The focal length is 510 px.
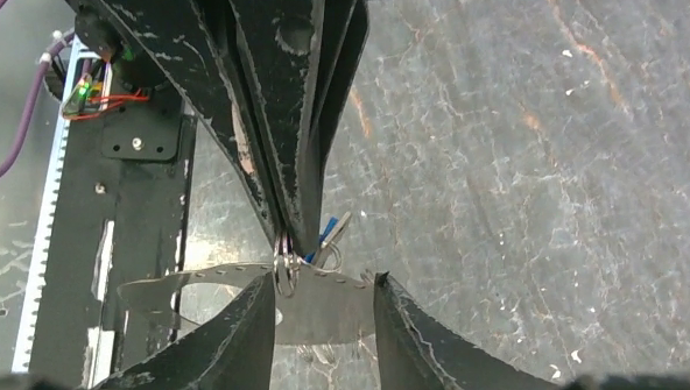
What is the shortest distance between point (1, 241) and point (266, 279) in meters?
0.405

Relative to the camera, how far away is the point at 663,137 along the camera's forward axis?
1.727ft

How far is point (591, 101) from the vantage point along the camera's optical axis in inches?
21.00

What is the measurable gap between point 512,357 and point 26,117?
0.496m

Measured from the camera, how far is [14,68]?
48.8cm

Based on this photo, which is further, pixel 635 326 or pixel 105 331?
pixel 635 326

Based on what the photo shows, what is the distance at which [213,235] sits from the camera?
1.479 ft

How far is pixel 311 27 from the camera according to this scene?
105 millimetres

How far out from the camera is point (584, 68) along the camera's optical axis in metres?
0.547

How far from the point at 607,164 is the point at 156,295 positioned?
1.470 ft

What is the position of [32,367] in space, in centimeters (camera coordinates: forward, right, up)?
(39.6, -25.8, -14.2)

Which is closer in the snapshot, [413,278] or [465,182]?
[413,278]

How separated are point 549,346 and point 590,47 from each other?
1.064 ft

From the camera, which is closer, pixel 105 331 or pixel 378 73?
pixel 105 331

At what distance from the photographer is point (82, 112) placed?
0.472 m

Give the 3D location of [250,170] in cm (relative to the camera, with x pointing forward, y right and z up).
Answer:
(13.7, -2.6, 0.7)

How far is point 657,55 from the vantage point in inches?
22.10

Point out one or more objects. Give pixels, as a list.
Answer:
- blue key [329, 227]
